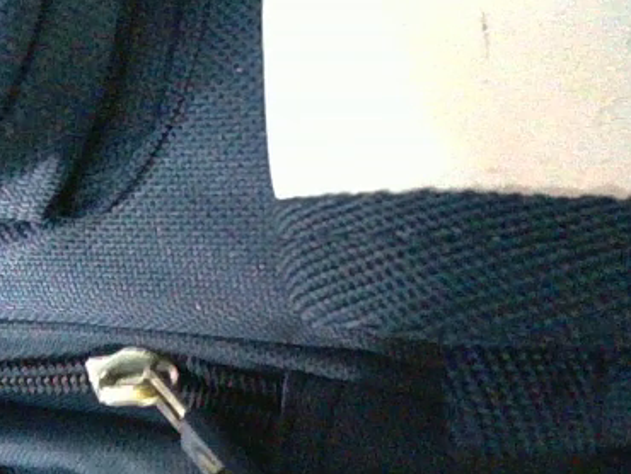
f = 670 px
Question: The spot at (509, 338) vs the metal slider located at (127, 370), which is nearer the lens?
Answer: The spot at (509, 338) sits closer.

Question: Depth reading at the spot at (490, 103)? Roughly is fine.
Answer: Depth: 7 cm.

Question: How far is it from the metal slider located at (127, 370) over to the spot at (369, 229)? Roughly is fine.
Answer: My estimate is 4 cm.

Question: Depth of the spot at (256, 377) from the viewer? Roughly is fine.
Answer: It's roughly 9 cm from the lens.

Question: Looking at this photo, what's the depth of the spot at (495, 196)? Roughly is fine.
Answer: The depth is 7 cm.

Question: Taking depth into account, what's the distance between the spot at (115, 224) and the spot at (509, 338)? Roughly is fine.
Answer: It comes to 5 cm.

Question: Along the viewing direction, how far away is the spot at (369, 229)? Roughly is fine.
Answer: Roughly 7 cm.

Question: Distance of the spot at (115, 224) from the lens? Roughly is fine.
Answer: Maybe 8 cm.

